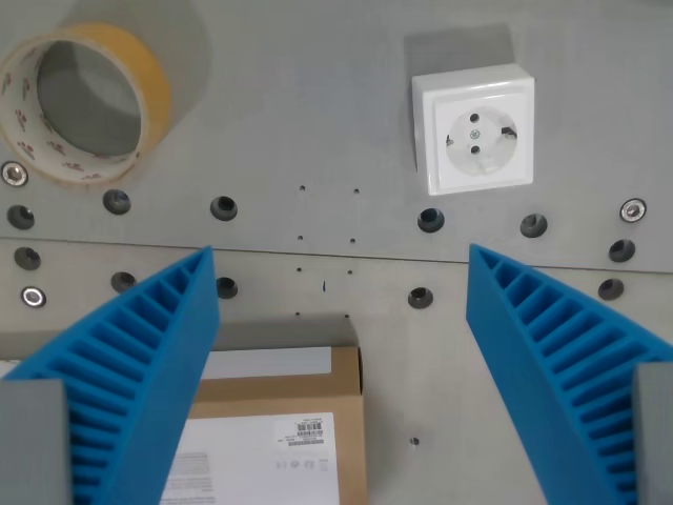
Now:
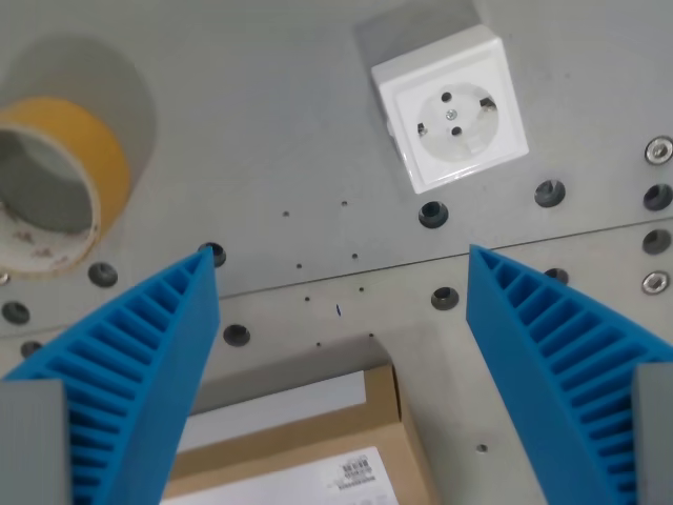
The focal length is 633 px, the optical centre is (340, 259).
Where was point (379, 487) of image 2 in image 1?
[324, 451]
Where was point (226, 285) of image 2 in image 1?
[229, 240]
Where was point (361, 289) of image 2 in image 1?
[349, 272]
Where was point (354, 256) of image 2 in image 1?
[352, 240]
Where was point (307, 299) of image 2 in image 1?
[299, 269]
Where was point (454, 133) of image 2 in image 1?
[473, 151]
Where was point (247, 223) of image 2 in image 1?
[264, 187]
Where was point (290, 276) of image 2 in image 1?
[290, 245]
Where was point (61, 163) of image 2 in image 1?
[109, 89]
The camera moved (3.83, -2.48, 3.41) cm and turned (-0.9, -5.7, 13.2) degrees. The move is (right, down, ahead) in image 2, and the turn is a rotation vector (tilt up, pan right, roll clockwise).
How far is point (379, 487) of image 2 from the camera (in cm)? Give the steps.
Match in image 1: (324, 451)
Lens distortion: small
Corrected for the turn = (324, 451) rotated by (0.9, 5.7, -13.2) degrees = (430, 433)
Parallax in y = 433 - 487 = -54 px
Pixels from centre = 433 - 259 = 174 px
Depth = (focal length * move down - pixels from centre * move ahead) / parallax = (633 * (-2.48) - 174 * 3.41) / (-54) = (-1569.84 - 593.34) / (-54) = -2163.18 / (-54) = 40.1 cm
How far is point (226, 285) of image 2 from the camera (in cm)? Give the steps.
Match in image 1: (229, 240)
Lens distortion: small
Corrected for the turn = (229, 240) rotated by (0.9, 5.7, -13.2) degrees = (290, 249)
Parallax in x = 290 - 226 = 64 px
Pixels from centre = 290 - 340 = -50 px
Depth = (focal length * move right - pixels from centre * move ahead) / parallax = (633 * 3.83 - (-50) * 3.41) / 64 = (2424.39 - (-170.5)) / 64 = 2594.89 / 64 = 40.5 cm
